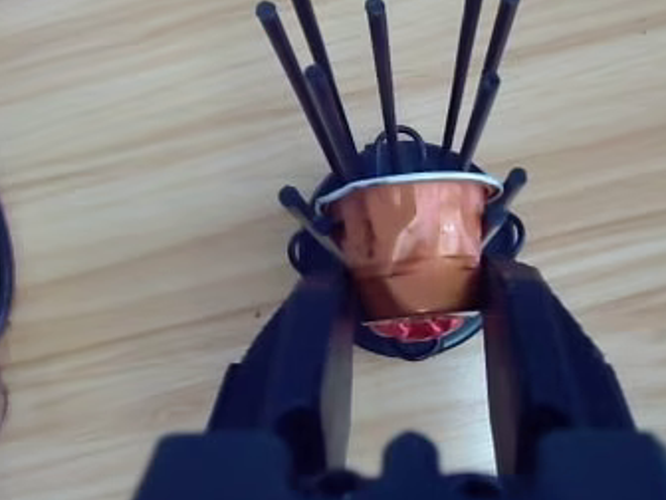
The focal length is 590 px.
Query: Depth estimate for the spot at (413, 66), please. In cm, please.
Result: 31.6 cm.
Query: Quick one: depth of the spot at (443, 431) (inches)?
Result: 11.3 in.
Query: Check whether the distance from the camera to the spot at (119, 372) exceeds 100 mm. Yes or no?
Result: Yes.
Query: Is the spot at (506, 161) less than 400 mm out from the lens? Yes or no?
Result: Yes.
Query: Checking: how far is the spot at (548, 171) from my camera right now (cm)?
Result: 30.0 cm.
